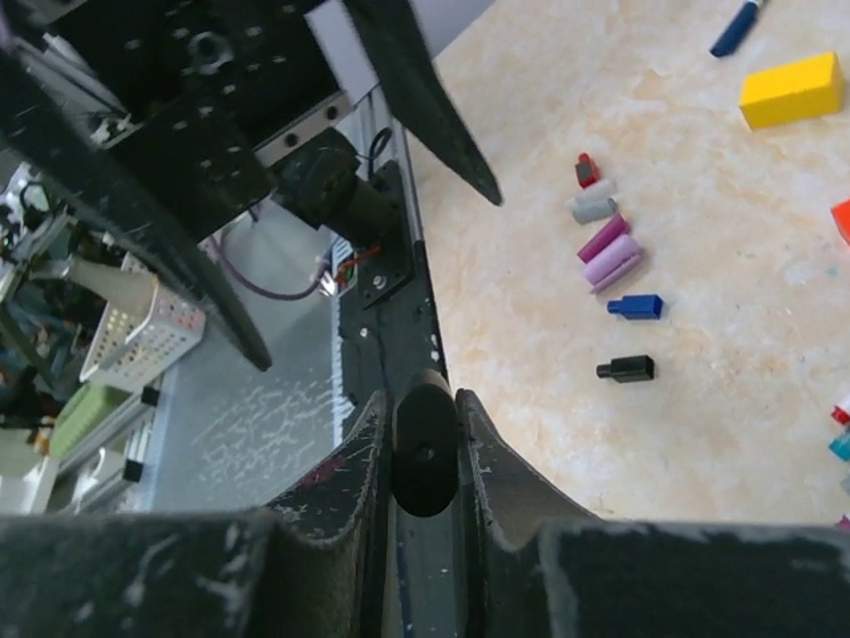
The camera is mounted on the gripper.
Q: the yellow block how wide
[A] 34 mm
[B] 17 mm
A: [A]
